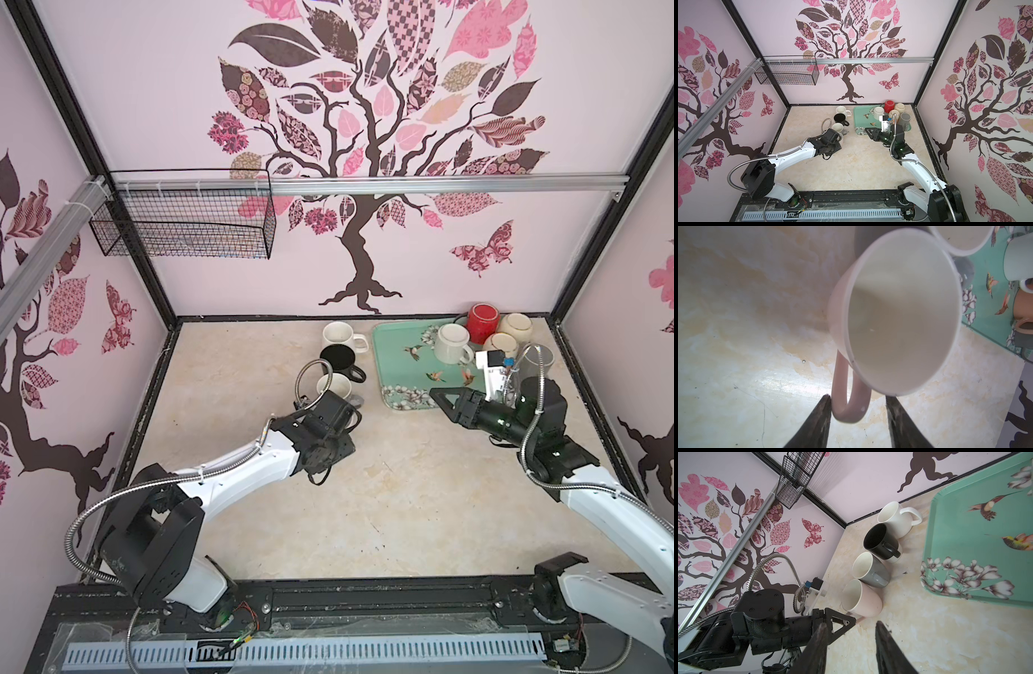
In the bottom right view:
Q1. how far between the white mug at column 895, row 517 and the grey mug at column 871, row 569
I need it in cm. Number only.
A1. 17.1

Q2. Looking at this photo, what's the depth of the grey mug at column 871, row 569 (cm)? Number only.
A2. 32.3

Q3. Straight-line distance, pixel column 898, row 516 to pixel column 880, row 605 (cm)? Number only.
A3. 25.0

Q4. Which is at a greater distance from the camera, pixel column 911, row 572 or pixel column 760, row 637?
A4. pixel column 911, row 572

Q5. dist pixel column 714, row 485 to pixel column 894, row 577 (cm)? Number only.
A5. 85.5

Q6. Range to the white mug at column 895, row 517 (cm)? Number only.
A6. 37.6

Q7. Quick one: depth of pixel column 898, row 516 (cm)? Number only.
A7. 37.6

